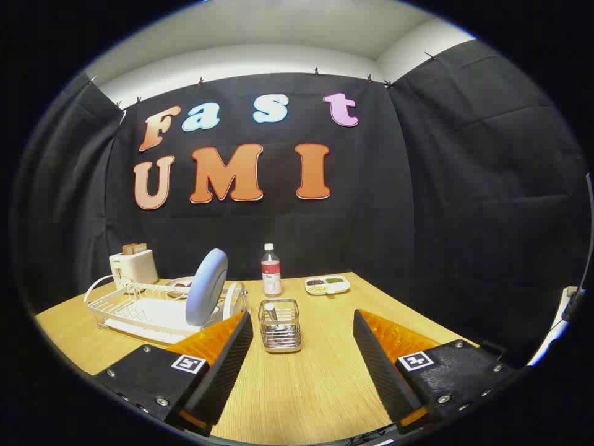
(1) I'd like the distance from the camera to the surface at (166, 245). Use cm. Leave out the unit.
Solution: 84.2
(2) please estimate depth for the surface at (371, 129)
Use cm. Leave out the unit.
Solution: 86.4
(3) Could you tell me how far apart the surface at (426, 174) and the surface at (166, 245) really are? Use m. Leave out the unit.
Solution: 1.277
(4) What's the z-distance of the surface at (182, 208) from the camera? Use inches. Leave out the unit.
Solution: 33.1
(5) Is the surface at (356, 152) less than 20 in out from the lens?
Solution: no
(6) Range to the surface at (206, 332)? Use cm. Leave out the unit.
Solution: 10.2
